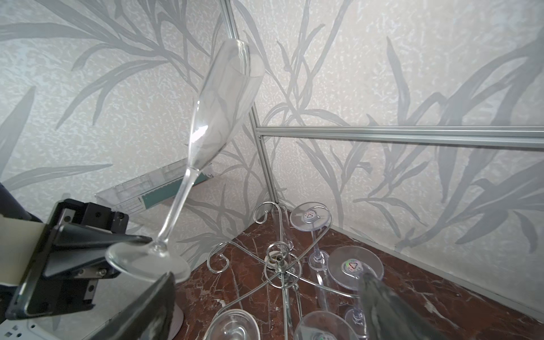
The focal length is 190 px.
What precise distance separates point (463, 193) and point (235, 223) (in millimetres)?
830

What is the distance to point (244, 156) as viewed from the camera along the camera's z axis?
37.07 inches

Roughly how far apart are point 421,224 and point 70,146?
3.436 ft

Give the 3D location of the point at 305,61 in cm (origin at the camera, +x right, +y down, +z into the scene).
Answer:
(13.2, -33.6, 62.2)

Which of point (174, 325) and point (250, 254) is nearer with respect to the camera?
point (174, 325)

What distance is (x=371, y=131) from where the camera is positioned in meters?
0.524

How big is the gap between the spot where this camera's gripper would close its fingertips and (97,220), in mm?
236

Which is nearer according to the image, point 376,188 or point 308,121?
point 376,188

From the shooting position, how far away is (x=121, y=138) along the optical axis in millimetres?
629

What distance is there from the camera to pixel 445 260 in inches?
21.50

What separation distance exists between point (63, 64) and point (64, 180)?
0.302 m

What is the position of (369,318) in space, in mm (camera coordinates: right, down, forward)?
(46, 61, 84)

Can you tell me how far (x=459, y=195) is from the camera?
46.6 centimetres

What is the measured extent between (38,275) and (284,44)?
0.740m

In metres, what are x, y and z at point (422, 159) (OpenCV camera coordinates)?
(0.407, -0.028, 0.492)

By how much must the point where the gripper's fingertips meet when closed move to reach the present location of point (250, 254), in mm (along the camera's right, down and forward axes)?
(-54, 253, 651)

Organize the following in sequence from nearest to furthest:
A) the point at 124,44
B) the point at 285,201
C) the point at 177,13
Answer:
the point at 124,44 → the point at 177,13 → the point at 285,201

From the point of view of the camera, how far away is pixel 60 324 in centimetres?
60.4

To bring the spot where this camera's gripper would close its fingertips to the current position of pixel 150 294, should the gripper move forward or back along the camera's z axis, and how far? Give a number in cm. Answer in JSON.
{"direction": "back", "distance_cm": 1.7}

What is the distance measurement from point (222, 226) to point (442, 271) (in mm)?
813

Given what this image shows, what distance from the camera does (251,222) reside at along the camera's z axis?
1.028m

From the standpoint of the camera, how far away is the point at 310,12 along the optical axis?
546 millimetres

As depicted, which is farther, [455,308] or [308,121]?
[308,121]

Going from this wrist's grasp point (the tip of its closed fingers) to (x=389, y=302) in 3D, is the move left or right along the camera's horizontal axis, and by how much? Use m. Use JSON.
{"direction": "right", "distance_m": 0.048}

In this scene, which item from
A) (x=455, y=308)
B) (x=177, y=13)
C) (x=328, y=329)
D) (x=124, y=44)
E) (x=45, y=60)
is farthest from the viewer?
(x=177, y=13)

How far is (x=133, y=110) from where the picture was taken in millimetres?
636

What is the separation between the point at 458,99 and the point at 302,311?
0.614 meters
